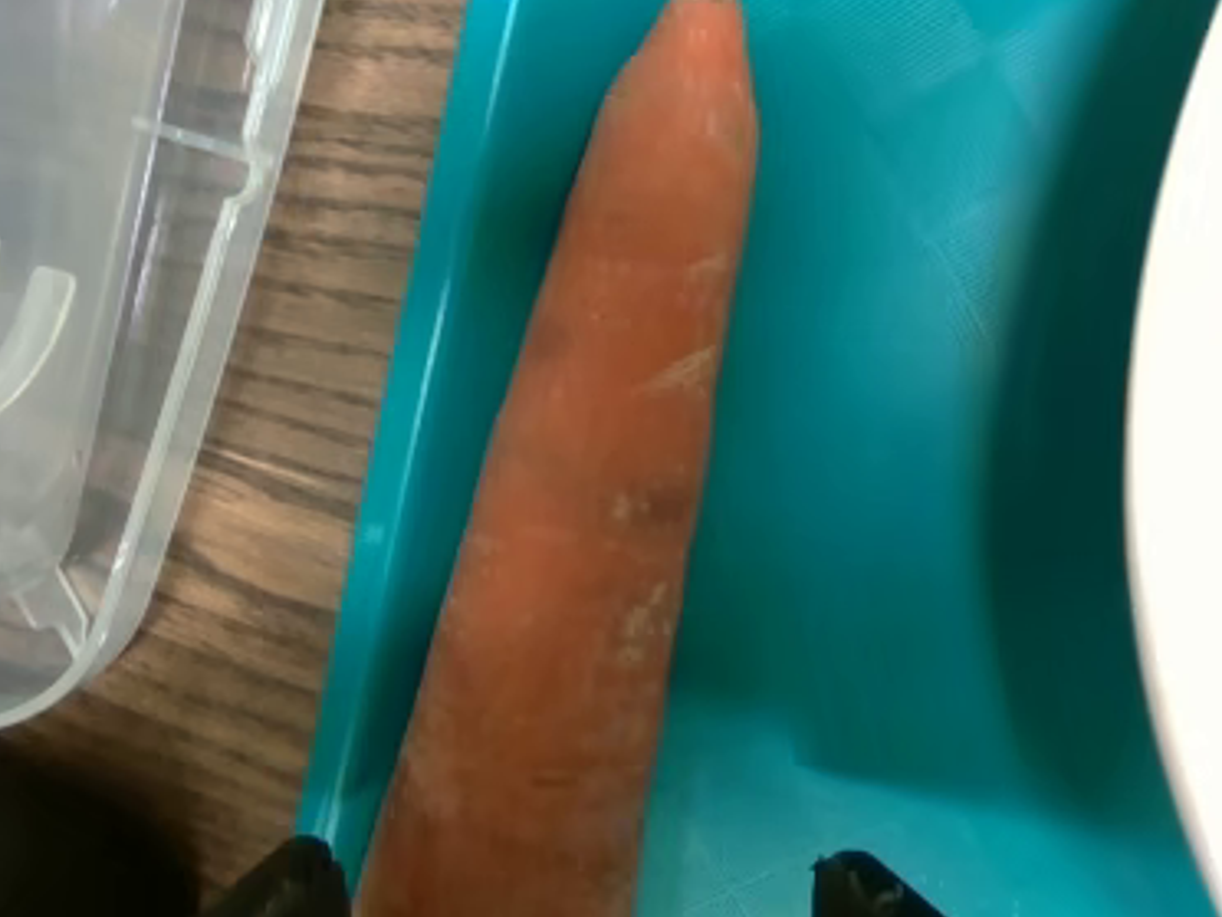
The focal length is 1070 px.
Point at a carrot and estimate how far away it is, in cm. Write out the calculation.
Pixel: (507, 839)
Opposite edges: (466, 529), (683, 565)
Size in the image = √((683 - 466)² + (565 - 529)²) = 220 px
Actual size ≈ 2.0 cm
Distance = focal length × actual size / size in the image = 1070 × 2.0 / 220 = 9.7 cm
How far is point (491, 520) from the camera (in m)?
0.095
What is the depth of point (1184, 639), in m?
0.085
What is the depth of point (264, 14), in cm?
11.0
